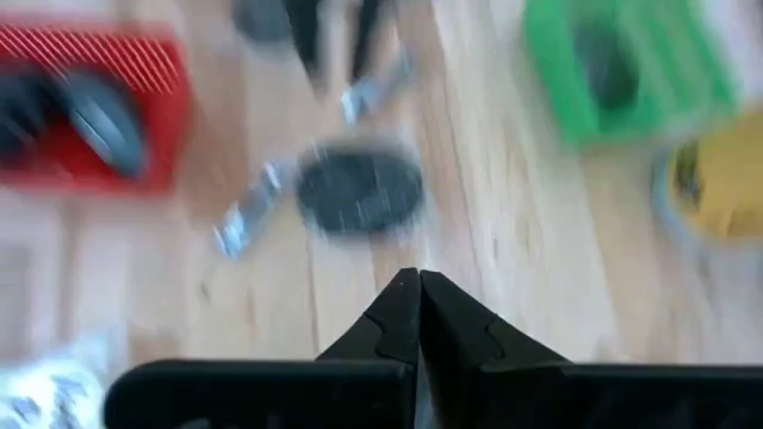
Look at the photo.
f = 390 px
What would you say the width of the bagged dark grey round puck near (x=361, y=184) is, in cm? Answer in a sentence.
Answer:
The width across the bagged dark grey round puck near (x=361, y=184) works out to 9.5 centimeters.
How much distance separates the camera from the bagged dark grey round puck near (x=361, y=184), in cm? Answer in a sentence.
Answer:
The z-distance from the camera to the bagged dark grey round puck near (x=361, y=184) is 29.3 centimeters.
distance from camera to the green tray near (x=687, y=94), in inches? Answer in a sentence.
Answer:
From the viewpoint of this photo, the green tray near (x=687, y=94) is 11.8 inches away.
